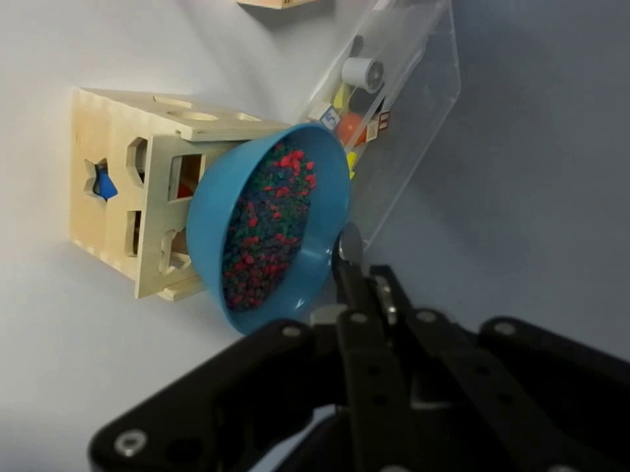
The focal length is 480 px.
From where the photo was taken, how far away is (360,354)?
105 millimetres

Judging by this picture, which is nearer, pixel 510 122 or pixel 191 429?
pixel 191 429

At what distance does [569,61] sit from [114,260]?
82.3cm

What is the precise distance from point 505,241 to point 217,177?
693 mm

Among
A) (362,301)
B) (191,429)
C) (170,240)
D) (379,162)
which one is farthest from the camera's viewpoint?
(379,162)

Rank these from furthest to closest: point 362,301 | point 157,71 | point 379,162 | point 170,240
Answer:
point 379,162 > point 157,71 > point 170,240 > point 362,301

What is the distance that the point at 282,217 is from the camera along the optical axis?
395 mm

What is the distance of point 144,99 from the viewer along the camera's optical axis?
15.69 inches

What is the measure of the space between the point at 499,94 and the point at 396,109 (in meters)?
0.212

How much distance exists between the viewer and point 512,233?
89.0 centimetres

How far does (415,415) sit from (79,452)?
57.7 cm

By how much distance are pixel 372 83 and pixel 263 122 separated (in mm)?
308

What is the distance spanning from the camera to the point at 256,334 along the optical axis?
0.120 meters

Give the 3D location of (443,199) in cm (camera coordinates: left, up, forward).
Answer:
(-24.5, 7.0, 94.3)

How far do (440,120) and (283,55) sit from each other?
0.323 m

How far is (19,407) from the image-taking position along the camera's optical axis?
44.7 cm

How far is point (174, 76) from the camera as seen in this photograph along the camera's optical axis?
469mm

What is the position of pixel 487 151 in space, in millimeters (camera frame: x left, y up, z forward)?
(-313, 155, 905)

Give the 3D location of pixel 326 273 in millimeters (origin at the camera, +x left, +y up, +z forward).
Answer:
(-10, -35, 451)

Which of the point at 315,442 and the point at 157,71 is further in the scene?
the point at 157,71

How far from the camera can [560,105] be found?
85.2 cm

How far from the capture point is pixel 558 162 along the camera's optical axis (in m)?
0.853

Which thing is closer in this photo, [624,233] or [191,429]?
[191,429]
